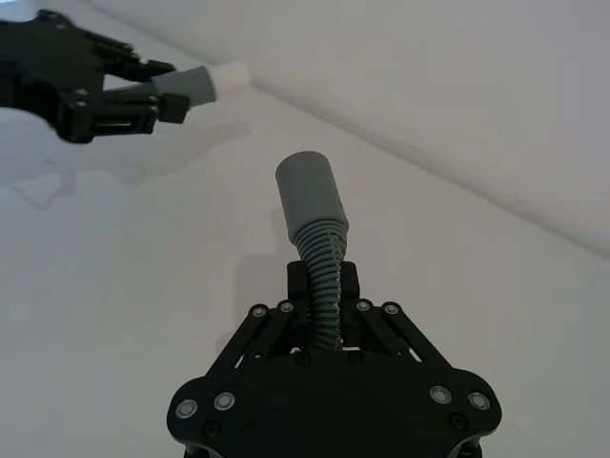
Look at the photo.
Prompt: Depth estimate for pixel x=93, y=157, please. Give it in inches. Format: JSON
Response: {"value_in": 12.6}

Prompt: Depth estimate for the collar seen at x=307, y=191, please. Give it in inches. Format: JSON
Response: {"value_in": 7.2}

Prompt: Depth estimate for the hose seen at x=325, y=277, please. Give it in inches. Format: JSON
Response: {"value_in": 6.4}

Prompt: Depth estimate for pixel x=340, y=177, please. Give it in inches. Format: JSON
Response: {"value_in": 13.2}

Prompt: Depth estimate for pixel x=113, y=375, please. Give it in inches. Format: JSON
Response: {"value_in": 8.4}

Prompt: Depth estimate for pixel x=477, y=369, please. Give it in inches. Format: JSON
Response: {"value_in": 9.3}

